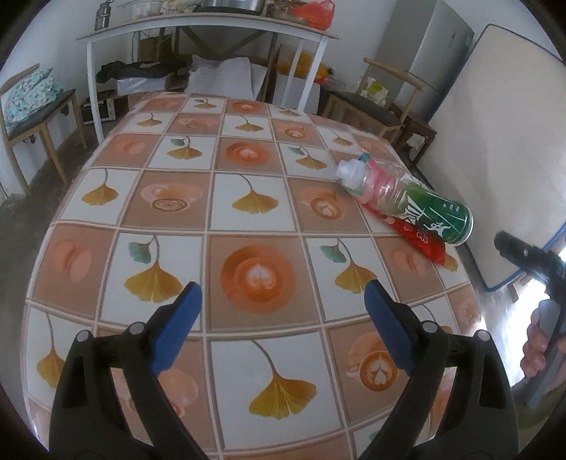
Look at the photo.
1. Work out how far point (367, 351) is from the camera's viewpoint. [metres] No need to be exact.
Approximately 0.16 m.
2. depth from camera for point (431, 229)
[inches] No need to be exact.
Approximately 10 in.
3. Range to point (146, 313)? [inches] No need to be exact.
Approximately 5 in.
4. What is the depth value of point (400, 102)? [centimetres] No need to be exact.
Approximately 146 cm.
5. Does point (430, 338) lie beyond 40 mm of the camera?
Yep.
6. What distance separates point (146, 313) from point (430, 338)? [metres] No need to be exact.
Approximately 0.18 m.
